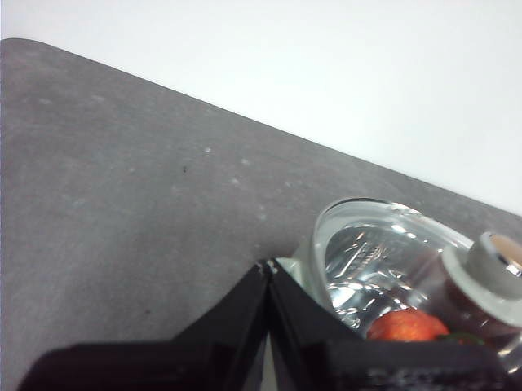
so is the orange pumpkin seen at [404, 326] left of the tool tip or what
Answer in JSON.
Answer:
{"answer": false}
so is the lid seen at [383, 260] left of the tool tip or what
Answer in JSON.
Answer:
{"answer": false}
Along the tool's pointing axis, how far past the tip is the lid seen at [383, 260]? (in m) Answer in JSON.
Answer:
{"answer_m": 0.197}
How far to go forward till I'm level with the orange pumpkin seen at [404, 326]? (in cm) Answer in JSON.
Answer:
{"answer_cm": 11.4}
